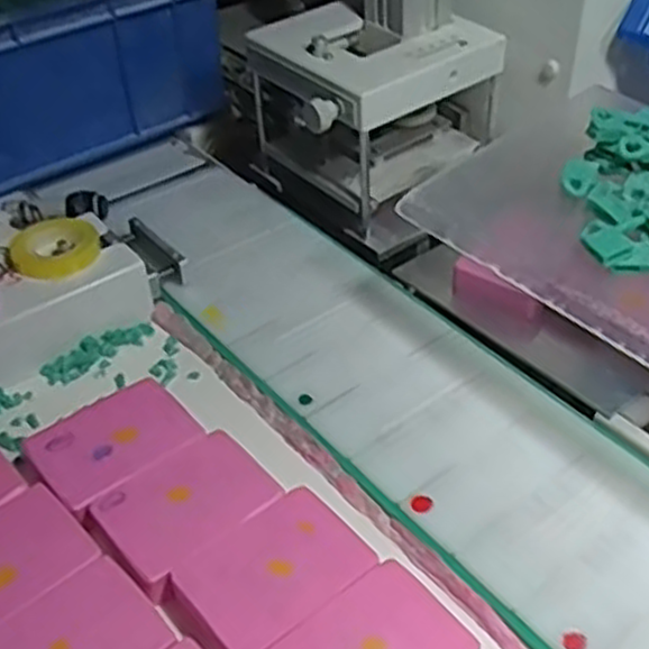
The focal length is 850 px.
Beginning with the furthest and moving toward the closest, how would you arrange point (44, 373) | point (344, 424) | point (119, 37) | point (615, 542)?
point (119, 37) > point (44, 373) > point (344, 424) > point (615, 542)

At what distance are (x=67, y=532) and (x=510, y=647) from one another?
0.21 metres

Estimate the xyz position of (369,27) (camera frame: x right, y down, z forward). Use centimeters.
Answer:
(3.2, -20.8, 60.8)

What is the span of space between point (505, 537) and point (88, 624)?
191mm

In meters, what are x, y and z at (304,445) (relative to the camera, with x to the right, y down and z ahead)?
(-0.010, 0.065, 0.451)

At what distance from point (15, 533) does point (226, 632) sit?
0.12 meters

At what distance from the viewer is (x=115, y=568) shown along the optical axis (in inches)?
15.12

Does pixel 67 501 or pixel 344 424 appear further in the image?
pixel 344 424

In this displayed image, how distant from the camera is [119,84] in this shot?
2.199ft

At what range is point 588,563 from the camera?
38.2 centimetres

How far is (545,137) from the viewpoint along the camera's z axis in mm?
583

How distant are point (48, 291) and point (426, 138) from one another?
0.974ft

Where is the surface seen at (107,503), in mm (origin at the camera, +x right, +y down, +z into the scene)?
(-104, 86, 408)

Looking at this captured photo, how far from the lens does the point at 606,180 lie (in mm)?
445

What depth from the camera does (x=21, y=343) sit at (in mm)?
490

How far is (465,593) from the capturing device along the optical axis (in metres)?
0.38

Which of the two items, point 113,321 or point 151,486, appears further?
point 113,321

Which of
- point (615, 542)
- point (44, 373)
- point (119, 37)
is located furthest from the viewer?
point (119, 37)

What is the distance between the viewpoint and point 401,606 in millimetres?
358

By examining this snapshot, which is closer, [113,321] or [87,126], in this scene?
[113,321]

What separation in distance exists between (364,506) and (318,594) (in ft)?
0.21

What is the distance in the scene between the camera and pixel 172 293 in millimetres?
544

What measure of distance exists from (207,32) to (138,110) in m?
0.09
